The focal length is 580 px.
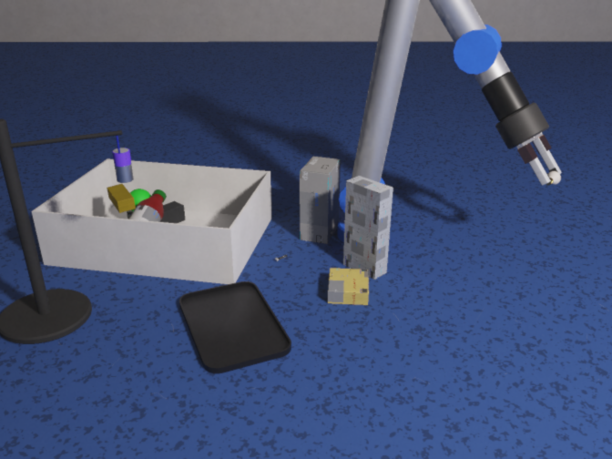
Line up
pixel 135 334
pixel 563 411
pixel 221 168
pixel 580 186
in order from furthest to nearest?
1. pixel 580 186
2. pixel 221 168
3. pixel 135 334
4. pixel 563 411

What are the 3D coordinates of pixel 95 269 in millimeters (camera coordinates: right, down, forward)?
(-422, 79, 1180)

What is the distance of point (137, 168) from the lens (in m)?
1.400

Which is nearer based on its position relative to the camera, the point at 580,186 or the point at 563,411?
the point at 563,411

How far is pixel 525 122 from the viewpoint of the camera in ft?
3.491

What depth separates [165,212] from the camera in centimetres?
132.5

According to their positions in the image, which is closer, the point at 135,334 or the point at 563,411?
the point at 563,411

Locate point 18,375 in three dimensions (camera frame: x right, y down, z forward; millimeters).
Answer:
(-439, 223, 904)

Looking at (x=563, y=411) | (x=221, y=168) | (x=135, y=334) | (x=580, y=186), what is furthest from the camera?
(x=580, y=186)

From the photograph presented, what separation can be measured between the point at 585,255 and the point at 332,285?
57.5 centimetres

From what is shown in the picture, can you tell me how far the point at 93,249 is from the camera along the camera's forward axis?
1158mm

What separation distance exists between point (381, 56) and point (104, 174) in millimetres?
712

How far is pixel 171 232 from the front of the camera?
110.6 cm

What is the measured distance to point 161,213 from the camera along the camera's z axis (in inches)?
49.77

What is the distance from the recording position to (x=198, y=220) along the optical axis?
4.514 ft

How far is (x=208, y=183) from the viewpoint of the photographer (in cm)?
138.1

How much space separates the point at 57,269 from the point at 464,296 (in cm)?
80.6

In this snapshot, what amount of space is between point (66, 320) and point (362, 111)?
1.503m

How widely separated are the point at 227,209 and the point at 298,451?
2.428ft

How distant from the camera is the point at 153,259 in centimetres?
114.2

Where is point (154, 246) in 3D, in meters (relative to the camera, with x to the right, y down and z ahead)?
(-0.291, 0.032, 1.128)

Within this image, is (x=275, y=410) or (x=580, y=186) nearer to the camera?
(x=275, y=410)

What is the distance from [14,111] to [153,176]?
1.116m
